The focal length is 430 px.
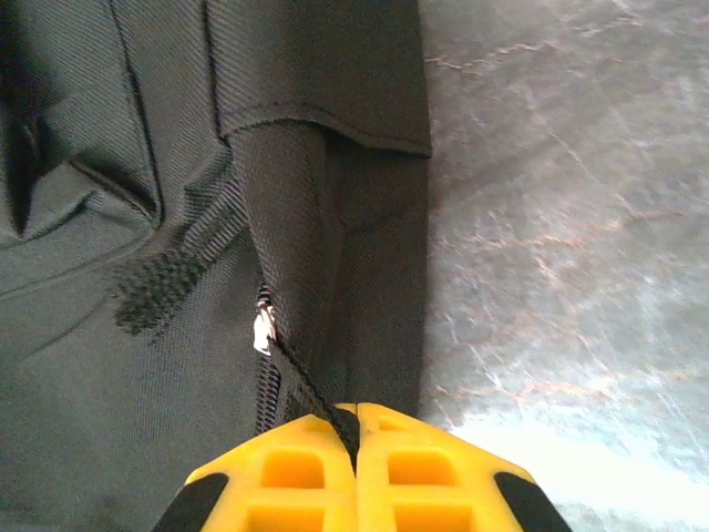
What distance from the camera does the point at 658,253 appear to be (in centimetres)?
13.7

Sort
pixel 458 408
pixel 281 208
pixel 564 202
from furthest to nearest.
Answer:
pixel 458 408
pixel 564 202
pixel 281 208

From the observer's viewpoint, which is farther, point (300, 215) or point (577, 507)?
point (577, 507)

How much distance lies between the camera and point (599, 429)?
0.498 ft

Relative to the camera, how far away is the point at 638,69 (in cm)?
13.5

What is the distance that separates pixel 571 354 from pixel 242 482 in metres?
0.13

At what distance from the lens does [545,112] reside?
0.497 ft

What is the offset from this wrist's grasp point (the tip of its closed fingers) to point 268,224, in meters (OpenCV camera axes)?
(-0.026, -0.046, 0.028)

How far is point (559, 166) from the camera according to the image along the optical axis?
15.1 cm

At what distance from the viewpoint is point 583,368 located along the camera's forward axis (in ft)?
0.50

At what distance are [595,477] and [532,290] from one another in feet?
0.23

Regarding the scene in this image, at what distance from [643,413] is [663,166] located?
8.1 centimetres

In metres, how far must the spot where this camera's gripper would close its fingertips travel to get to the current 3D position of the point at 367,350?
0.07

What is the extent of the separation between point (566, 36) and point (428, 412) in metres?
0.15

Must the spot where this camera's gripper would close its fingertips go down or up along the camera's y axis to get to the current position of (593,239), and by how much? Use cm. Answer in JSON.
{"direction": "up", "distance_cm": 4.3}

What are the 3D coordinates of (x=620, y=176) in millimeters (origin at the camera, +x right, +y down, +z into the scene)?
(86, -28, 141)

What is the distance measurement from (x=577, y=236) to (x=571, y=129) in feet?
0.12

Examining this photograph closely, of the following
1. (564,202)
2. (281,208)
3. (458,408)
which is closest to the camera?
(281,208)

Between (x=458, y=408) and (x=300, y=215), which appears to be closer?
(x=300, y=215)

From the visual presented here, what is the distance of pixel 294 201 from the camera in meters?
0.12

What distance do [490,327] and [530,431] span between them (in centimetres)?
4.2

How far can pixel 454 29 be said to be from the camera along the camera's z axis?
16.7 cm

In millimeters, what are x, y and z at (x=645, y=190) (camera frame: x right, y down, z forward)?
(92, -23, 137)

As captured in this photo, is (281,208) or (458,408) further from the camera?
(458,408)

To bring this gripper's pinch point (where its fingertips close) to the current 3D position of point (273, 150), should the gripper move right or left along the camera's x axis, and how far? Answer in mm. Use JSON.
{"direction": "left", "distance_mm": 25}

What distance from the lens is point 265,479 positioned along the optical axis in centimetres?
6.6

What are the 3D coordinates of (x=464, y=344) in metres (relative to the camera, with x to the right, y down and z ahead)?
(0.043, 0.034, 0.178)
